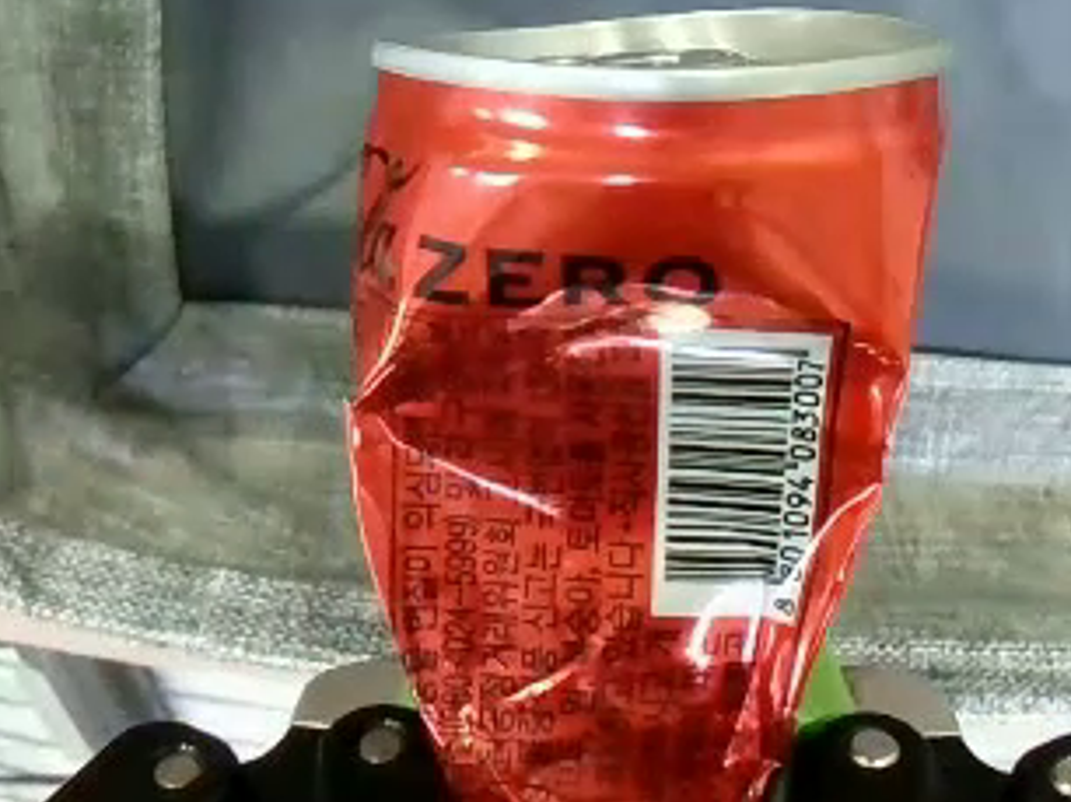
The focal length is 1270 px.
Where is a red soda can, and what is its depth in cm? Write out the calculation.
Position in the image: (649, 478)
Endpoints: (354, 486), (862, 542)
Size in pixels = √((862 - 354)² + (542 - 486)²) = 511 px
Physical size ≈ 4.2 cm
Distance = focal length × physical size / size in pixels = 1270 × 4.2 / 511 = 10.4 cm
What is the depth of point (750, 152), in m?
0.090
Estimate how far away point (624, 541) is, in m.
0.098
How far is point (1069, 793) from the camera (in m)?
0.099
